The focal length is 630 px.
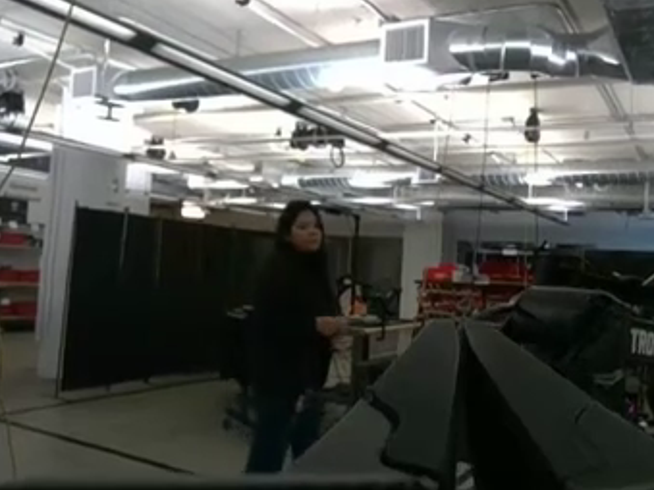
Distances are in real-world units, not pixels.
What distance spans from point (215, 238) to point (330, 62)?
6.926ft

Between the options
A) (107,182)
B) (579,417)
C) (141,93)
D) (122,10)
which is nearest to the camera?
(579,417)

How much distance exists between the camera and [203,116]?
5744 millimetres

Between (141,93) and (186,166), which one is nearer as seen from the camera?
(141,93)

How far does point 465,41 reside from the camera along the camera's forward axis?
382.7 centimetres

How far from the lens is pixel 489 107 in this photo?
5.152 meters

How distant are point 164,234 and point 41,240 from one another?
1.020 meters

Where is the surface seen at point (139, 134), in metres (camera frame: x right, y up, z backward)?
(-1.631, 0.982, -5.737)

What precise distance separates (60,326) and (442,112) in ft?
11.423

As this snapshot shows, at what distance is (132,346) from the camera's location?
524.2cm

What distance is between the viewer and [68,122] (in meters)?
5.559

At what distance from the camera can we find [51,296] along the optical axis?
16.968 feet

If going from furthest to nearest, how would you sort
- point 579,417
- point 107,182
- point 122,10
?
point 107,182 > point 122,10 > point 579,417

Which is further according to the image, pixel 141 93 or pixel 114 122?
pixel 114 122

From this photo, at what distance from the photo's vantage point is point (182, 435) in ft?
13.400

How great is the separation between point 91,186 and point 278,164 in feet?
5.160

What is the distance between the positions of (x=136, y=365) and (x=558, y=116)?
4.057m

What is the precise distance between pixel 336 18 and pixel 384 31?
376 millimetres

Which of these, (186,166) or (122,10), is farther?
(186,166)

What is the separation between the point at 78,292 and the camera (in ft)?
16.440

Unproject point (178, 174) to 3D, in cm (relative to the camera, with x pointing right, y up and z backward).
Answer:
(-130.9, 63.3, -578.9)

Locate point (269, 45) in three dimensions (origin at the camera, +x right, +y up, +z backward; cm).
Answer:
(-41.2, 146.6, -464.8)

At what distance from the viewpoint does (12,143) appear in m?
5.642
